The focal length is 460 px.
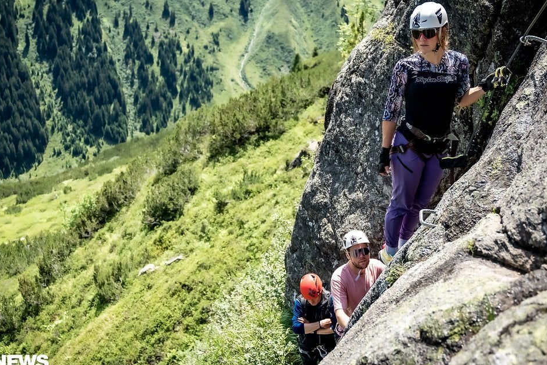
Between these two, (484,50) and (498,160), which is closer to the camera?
(498,160)

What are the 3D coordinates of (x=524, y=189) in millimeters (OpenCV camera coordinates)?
(2269, 58, 4237)

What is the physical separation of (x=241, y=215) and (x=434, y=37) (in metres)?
14.1

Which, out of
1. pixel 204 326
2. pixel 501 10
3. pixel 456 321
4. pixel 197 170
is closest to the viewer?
pixel 456 321

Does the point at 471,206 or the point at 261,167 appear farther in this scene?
the point at 261,167

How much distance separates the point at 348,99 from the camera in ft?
32.5

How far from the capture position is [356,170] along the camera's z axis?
31.8ft

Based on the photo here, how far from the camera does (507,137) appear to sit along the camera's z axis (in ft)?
17.8

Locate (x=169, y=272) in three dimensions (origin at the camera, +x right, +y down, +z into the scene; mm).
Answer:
(-4103, 3535, 18005)

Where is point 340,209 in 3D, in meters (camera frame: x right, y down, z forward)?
(1.42, 0.57, 9.84)

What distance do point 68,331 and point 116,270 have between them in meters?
3.01

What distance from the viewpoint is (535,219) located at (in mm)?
3887

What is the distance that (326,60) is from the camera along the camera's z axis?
60129 mm

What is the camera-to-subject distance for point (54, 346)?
1817cm

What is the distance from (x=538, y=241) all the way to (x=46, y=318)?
21.0 m

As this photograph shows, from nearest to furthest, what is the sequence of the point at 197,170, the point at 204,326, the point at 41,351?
the point at 204,326
the point at 41,351
the point at 197,170

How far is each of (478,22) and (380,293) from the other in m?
4.85

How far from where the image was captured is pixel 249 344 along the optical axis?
1140 cm

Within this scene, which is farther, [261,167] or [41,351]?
[261,167]

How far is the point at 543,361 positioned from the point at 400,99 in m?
4.30

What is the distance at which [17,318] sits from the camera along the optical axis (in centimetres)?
2085

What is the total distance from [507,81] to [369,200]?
3.60 meters

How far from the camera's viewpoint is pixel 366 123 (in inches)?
372
